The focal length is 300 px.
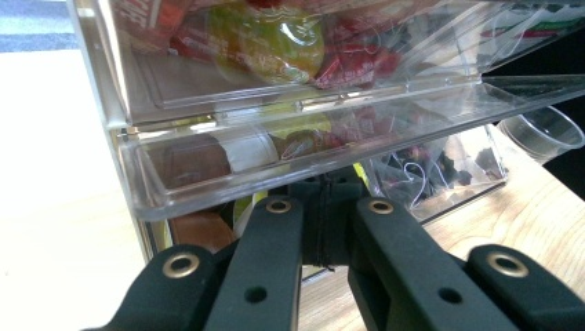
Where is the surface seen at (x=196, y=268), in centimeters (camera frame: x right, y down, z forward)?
(-1.9, 2.0, 5.9)

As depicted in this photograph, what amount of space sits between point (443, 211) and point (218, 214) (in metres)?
0.148

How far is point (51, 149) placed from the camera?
24.5cm

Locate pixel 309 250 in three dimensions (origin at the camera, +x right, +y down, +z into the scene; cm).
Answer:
(0.5, 2.5, 8.9)

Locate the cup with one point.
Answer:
(545, 130)

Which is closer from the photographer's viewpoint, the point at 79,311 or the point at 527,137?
the point at 79,311

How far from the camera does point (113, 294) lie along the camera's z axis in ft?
0.632

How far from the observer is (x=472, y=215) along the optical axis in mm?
314

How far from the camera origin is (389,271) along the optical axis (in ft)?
0.191

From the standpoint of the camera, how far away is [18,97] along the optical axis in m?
0.269

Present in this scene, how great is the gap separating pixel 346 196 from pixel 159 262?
0.051 metres

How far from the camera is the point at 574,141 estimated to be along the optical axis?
280 millimetres

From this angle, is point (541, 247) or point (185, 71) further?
point (541, 247)

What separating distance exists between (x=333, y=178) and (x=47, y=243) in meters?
0.217

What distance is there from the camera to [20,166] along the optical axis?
0.230 metres

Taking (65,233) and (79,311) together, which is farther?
(65,233)

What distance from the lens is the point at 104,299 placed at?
18.9 cm

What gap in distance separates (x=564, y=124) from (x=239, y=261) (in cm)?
37.9
